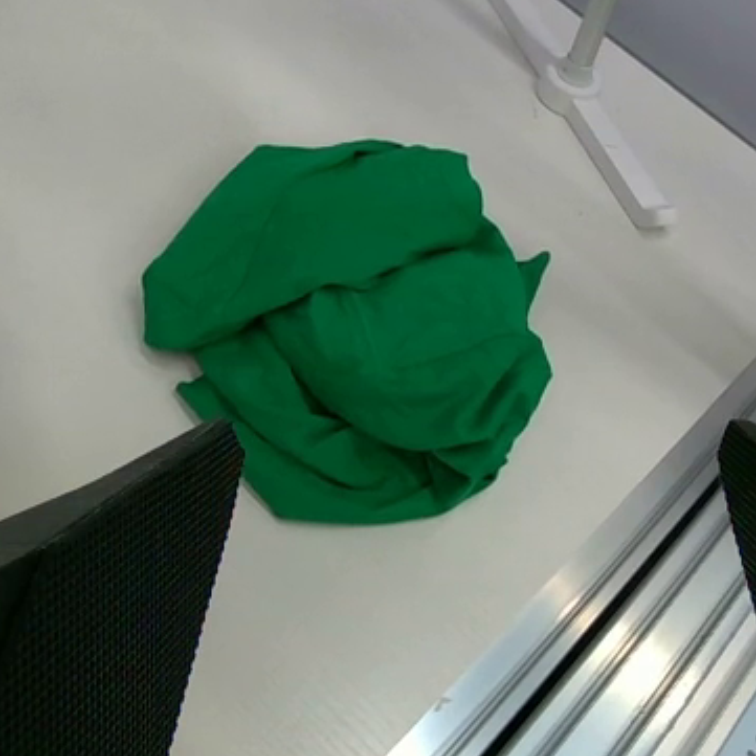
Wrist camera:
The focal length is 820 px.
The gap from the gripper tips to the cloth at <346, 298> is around 348 mm.
